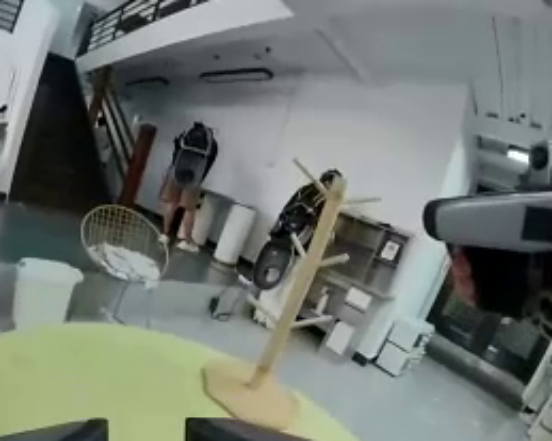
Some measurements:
| lens-to-spot at (35, 71) distance | 7.8 ft |
| the spot at (88, 194) camera depth | 11.3 ft |
| the spot at (342, 33) camera range | 9.4 ft |
| measured distance the spot at (278, 20) to the spot at (342, 33) | 1.9 ft |
